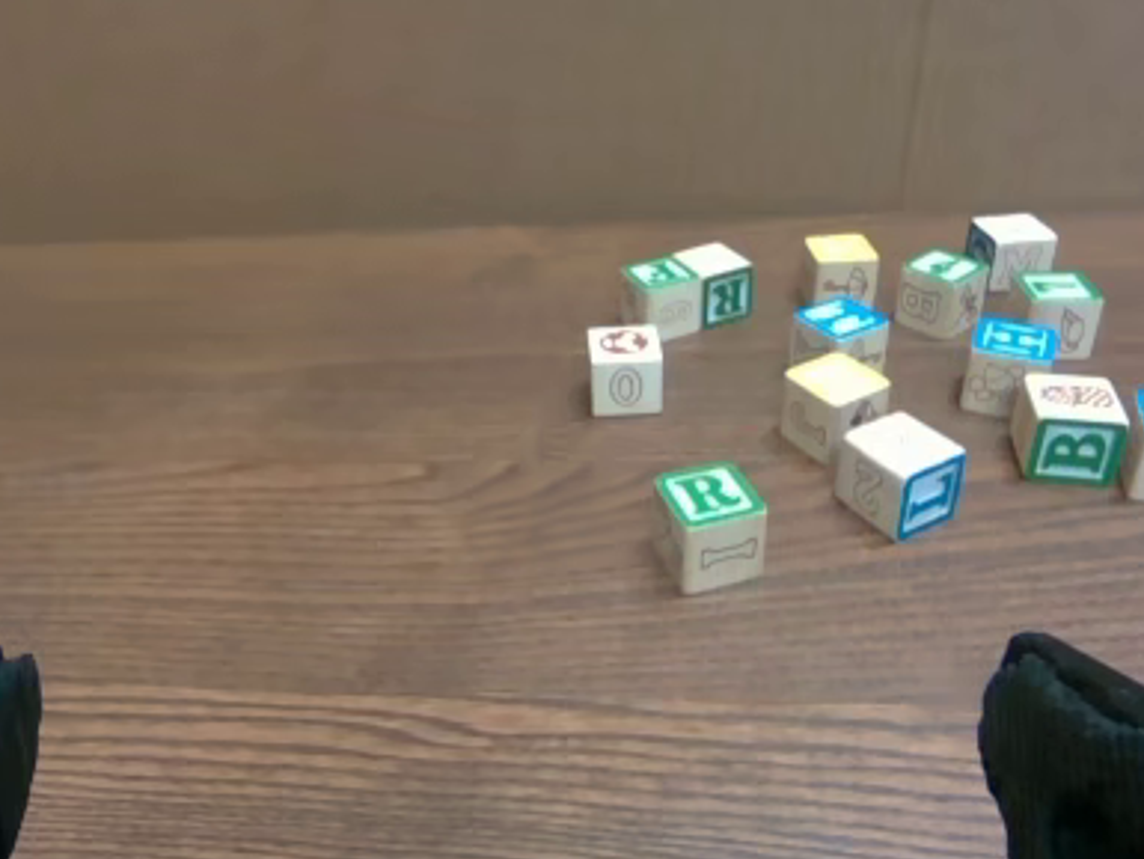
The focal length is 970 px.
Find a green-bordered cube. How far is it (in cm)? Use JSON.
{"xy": [714, 515], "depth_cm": 32.0}
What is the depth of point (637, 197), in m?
0.614
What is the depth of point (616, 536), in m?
0.361
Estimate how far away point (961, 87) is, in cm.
54.9
